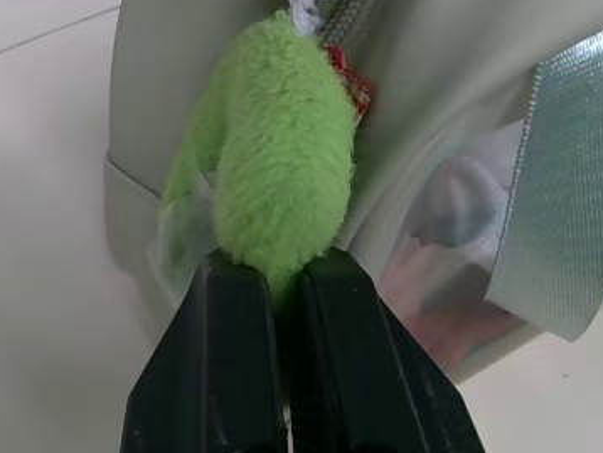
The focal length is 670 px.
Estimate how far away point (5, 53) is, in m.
0.292
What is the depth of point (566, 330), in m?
0.138
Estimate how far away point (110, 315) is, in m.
0.217
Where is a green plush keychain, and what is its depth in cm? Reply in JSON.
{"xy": [270, 135], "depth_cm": 8.7}
